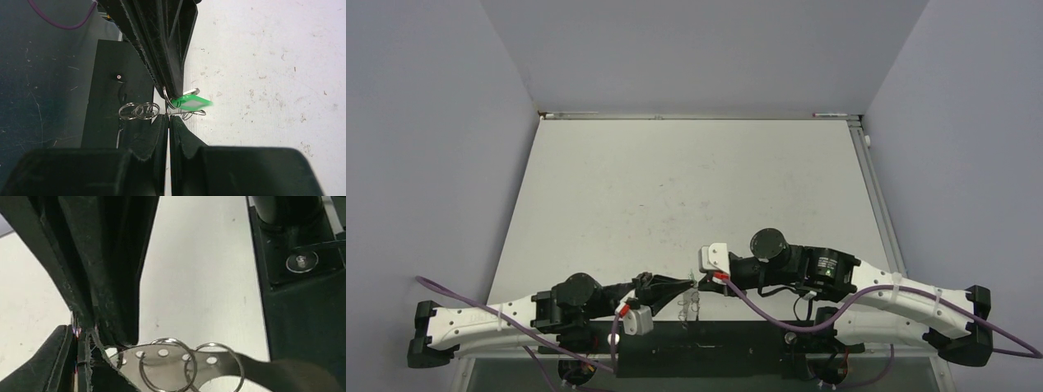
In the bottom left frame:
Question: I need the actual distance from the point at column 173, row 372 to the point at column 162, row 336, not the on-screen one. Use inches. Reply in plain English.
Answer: The 3D distance between the point at column 173, row 372 and the point at column 162, row 336 comes to 11.8 inches.

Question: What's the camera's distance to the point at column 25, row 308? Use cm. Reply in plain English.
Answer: The distance from the camera to the point at column 25, row 308 is 62.6 centimeters.

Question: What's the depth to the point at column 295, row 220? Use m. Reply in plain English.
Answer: Relative to the camera, the point at column 295, row 220 sits at a depth of 0.470 meters.

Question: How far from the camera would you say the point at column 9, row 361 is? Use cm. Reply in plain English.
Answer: From the lens, the point at column 9, row 361 is about 55.9 centimeters away.

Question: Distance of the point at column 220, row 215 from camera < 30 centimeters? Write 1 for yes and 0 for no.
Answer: 0

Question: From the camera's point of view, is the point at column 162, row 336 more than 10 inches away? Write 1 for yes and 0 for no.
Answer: 1

